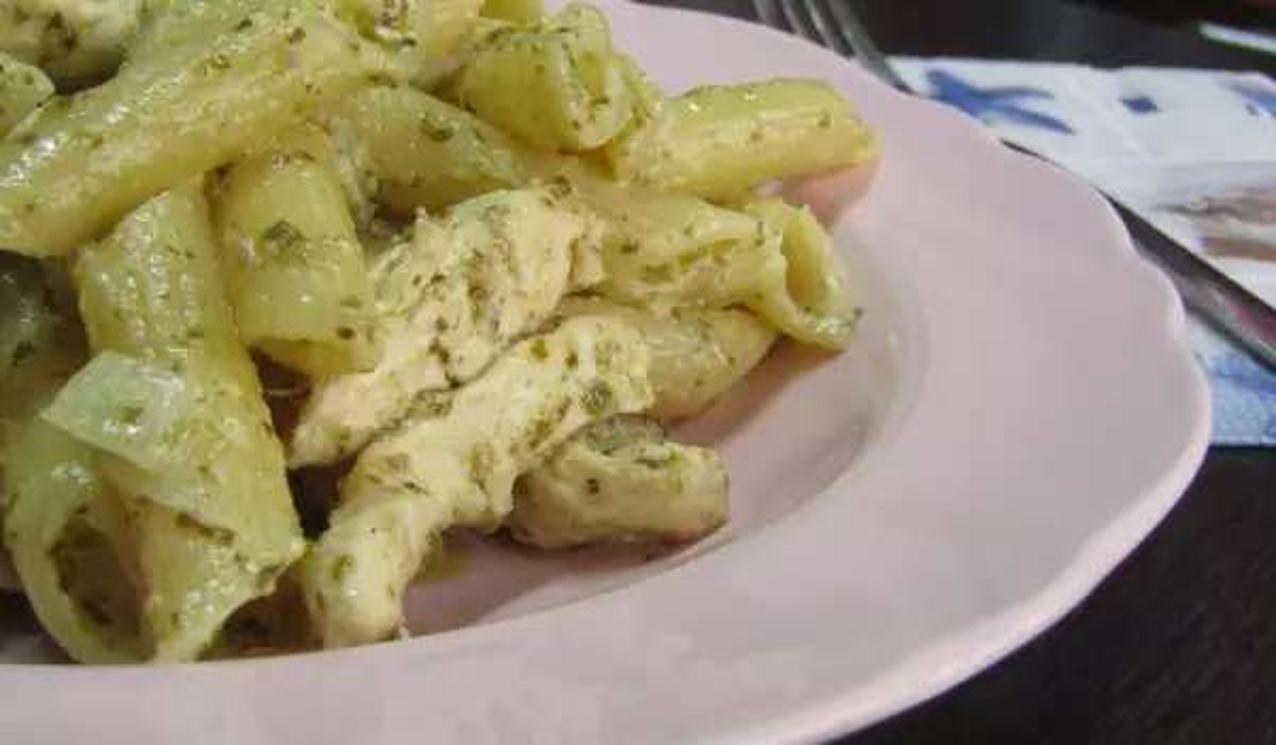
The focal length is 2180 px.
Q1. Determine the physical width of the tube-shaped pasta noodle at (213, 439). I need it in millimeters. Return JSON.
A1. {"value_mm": 15}

